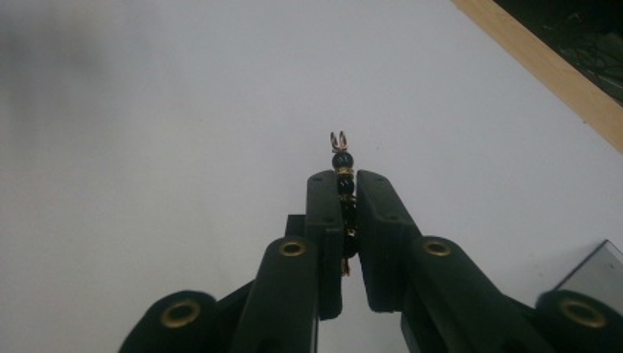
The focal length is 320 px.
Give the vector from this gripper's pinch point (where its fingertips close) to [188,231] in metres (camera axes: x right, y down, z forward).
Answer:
(-0.092, 0.031, 0.104)

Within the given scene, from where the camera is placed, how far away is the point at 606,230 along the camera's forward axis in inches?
9.99

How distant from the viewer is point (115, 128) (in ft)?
0.832

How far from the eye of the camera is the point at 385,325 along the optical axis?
199mm

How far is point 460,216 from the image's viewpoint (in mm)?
246

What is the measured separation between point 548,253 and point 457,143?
11.0 cm

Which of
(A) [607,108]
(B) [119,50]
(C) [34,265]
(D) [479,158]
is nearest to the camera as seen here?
(C) [34,265]

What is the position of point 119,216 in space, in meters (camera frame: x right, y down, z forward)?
(-0.130, 0.028, 0.216)

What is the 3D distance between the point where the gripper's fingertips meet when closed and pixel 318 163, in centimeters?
14.6

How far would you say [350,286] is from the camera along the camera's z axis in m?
0.209

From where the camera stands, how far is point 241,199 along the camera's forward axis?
9.20 inches

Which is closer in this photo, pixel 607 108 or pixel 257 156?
pixel 257 156

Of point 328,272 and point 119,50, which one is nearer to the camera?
point 328,272

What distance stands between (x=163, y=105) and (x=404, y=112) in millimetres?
215

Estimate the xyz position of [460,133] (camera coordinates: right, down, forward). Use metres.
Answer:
(0.138, -0.040, 0.293)

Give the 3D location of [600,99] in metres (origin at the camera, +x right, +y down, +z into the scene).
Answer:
(0.331, -0.088, 0.363)

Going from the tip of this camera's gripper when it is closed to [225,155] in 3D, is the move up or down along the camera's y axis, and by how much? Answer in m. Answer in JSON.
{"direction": "up", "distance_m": 0.023}

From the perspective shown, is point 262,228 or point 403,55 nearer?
point 262,228

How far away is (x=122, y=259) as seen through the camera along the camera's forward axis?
0.202 m

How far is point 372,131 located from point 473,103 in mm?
118

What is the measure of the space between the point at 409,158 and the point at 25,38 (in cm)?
36.6

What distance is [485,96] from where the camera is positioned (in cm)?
32.4

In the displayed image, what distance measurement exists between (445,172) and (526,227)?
7.3 cm

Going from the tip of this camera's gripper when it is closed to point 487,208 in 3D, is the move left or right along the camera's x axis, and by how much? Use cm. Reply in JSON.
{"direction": "right", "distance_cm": 13.1}

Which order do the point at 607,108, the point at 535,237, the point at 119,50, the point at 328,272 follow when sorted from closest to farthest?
the point at 328,272
the point at 535,237
the point at 119,50
the point at 607,108

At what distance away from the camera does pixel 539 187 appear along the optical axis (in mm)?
269

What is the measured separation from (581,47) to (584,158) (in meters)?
2.212
